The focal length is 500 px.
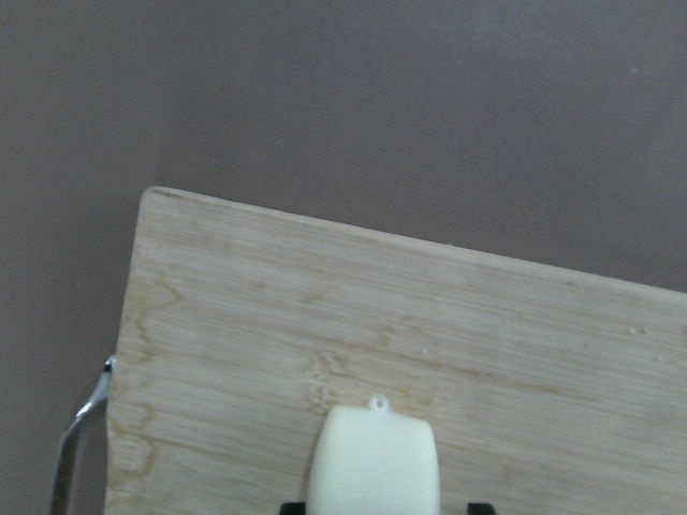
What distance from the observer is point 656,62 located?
0.17 meters

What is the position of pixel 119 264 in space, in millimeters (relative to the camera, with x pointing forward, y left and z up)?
(185, 84, -3)

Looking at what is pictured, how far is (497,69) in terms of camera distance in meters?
0.17

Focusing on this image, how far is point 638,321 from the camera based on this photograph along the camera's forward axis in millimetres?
157

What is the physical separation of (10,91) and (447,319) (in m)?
0.18

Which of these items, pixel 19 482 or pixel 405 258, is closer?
pixel 405 258

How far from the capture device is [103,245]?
185 mm

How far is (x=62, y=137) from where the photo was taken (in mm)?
184

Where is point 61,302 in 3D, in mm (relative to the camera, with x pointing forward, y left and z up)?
(188, 107, -17)

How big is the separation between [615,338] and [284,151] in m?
0.13

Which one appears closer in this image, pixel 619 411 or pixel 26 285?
pixel 619 411

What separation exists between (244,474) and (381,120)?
131 mm

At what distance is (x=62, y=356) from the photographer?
0.19m

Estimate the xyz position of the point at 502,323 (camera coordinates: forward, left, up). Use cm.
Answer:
(15.9, -5.1, -2.2)

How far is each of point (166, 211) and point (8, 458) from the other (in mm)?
123

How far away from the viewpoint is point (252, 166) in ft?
0.59

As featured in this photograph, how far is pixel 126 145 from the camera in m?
0.18

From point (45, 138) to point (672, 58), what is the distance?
0.737 feet

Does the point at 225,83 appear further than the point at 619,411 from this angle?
Yes

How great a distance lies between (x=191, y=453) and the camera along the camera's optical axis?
6.63 inches

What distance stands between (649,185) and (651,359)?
0.196 feet
